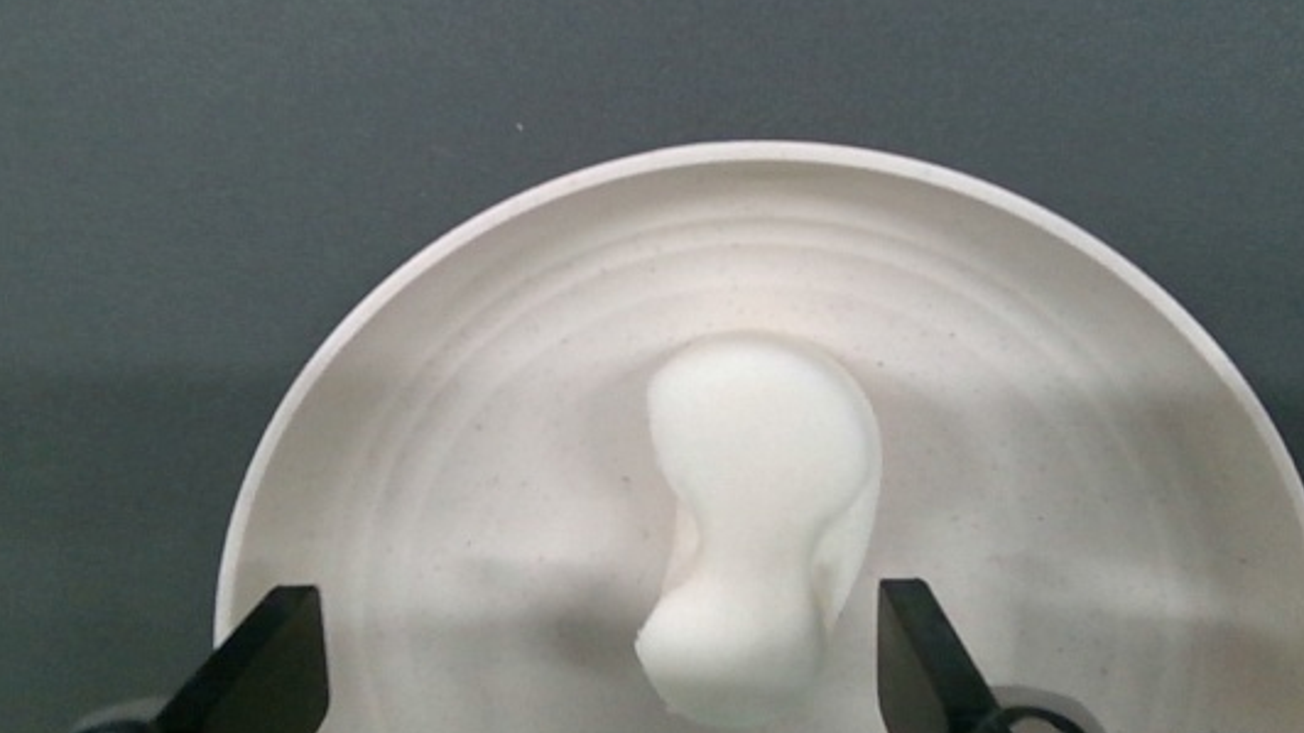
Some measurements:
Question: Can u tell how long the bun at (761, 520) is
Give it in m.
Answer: 0.075

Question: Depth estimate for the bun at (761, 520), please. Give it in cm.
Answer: 17.7

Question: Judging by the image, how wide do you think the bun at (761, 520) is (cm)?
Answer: 3.7

